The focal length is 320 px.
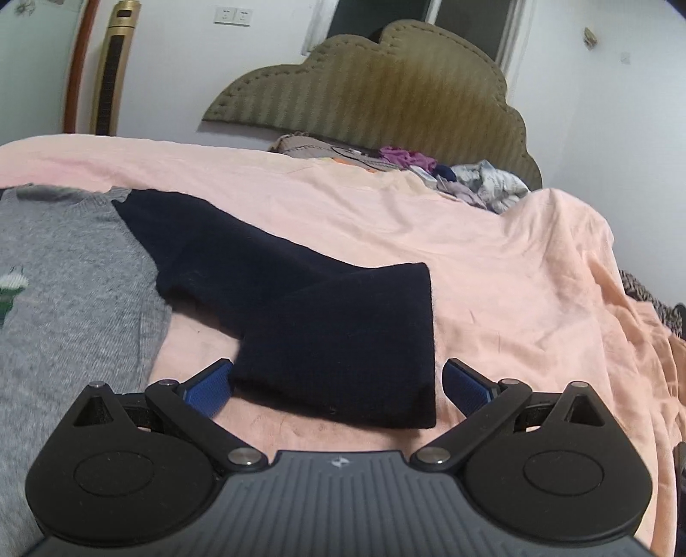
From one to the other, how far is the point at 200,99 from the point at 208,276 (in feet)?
4.631

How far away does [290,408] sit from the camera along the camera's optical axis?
0.153 metres

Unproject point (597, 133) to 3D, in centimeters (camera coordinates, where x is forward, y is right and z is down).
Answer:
(141.6, 168.2, -102.0)

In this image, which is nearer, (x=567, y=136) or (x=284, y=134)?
(x=284, y=134)

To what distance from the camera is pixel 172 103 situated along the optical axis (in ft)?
3.770

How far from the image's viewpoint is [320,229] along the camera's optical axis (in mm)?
369

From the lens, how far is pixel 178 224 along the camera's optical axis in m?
0.255

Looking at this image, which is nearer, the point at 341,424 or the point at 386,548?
the point at 386,548

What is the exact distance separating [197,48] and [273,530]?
1.634 meters

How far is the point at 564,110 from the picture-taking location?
158.3 centimetres

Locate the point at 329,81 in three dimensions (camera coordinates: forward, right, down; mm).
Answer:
(1264, -55, -954)

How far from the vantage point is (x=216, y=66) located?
1.119m

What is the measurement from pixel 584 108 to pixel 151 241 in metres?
2.529

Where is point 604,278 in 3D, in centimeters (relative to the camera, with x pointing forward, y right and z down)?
(45.0, 48.8, -1.8)

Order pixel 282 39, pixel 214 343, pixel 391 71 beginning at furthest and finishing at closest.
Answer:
1. pixel 391 71
2. pixel 282 39
3. pixel 214 343

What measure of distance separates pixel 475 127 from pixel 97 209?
1.845 m

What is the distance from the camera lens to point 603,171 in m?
1.425

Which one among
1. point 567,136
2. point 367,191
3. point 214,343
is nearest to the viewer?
point 214,343

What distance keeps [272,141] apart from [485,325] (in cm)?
141.6

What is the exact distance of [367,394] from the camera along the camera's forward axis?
0.496ft

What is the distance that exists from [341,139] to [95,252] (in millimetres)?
1447

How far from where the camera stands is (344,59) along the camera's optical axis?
1212 millimetres

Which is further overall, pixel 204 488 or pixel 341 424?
pixel 341 424
